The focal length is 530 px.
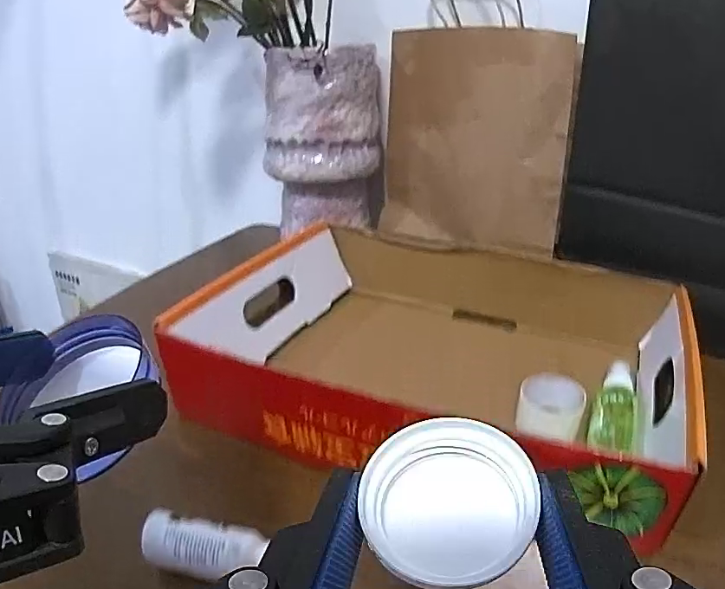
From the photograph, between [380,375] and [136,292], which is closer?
[380,375]

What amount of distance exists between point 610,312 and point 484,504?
0.35 m

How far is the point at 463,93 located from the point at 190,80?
465 mm

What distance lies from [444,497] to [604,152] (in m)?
0.39

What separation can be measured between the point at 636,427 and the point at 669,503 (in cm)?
8.9

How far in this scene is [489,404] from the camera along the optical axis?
1.170ft

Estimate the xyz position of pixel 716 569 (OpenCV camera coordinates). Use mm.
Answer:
(184, 145, 208)

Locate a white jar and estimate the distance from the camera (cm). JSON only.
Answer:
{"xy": [449, 503], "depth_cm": 10.4}

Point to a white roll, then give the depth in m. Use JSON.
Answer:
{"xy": [551, 410], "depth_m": 0.313}

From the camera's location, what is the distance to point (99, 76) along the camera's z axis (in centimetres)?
85.9

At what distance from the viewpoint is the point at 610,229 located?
1.384 feet

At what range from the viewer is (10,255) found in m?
1.34

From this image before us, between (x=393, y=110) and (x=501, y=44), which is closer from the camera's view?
(x=501, y=44)

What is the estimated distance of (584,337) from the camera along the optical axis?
42.4 centimetres

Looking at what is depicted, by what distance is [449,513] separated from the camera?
4.02 inches

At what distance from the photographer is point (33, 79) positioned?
3.234 ft

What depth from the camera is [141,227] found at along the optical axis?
93.6cm

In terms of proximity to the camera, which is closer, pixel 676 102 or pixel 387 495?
pixel 387 495

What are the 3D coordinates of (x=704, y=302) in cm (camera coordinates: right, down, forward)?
(29.4, 0.2, 39.3)
